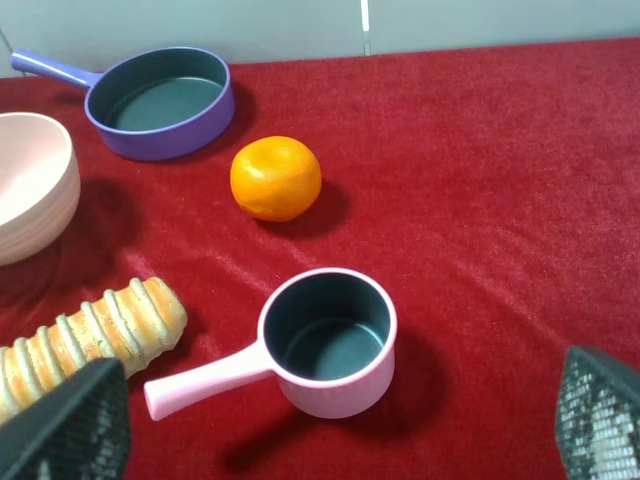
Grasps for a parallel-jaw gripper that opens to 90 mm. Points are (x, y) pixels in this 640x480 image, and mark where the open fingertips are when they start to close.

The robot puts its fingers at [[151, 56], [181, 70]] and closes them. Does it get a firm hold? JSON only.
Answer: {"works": false, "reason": "finger_hits_object"}

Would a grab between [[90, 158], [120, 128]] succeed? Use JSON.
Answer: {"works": true}

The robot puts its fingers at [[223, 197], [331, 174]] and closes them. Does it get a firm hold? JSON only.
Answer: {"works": true}

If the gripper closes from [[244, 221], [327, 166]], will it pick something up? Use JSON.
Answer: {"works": true}

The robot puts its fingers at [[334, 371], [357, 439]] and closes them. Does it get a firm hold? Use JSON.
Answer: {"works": true}

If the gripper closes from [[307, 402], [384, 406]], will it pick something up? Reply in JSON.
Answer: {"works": false, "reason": "finger_hits_object"}

